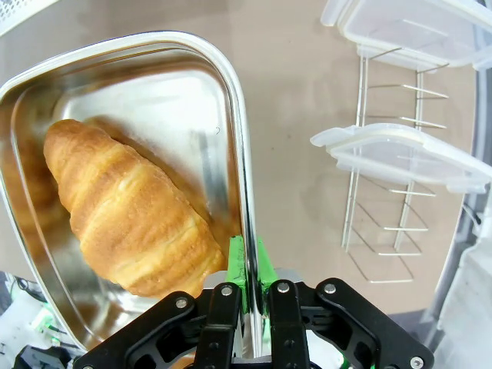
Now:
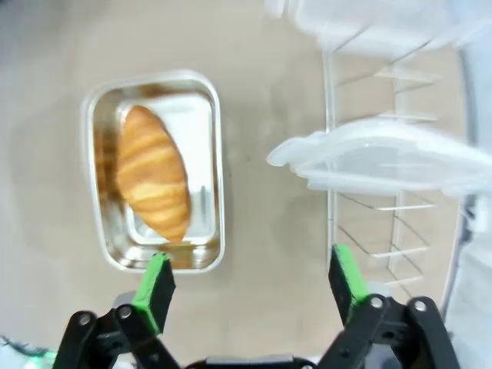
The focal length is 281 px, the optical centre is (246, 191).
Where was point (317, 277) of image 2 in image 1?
[333, 243]
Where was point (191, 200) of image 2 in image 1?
[239, 165]
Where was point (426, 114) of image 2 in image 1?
[441, 120]
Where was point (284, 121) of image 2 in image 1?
[323, 109]
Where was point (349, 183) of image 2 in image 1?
[370, 167]
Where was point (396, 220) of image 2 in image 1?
[405, 205]
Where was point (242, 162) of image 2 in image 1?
[286, 139]
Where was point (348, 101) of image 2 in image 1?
[377, 101]
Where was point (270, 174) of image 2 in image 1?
[307, 152]
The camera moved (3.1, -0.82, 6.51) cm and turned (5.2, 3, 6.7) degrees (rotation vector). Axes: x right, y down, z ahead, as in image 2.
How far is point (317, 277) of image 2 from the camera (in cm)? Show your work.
Match in image 1: (333, 243)
Lens distortion: too large to triangulate
Depth ≈ 33.3 cm
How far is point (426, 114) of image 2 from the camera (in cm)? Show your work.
Match in image 1: (441, 120)
Lens distortion: too large to triangulate
Depth ≈ 29.1 cm
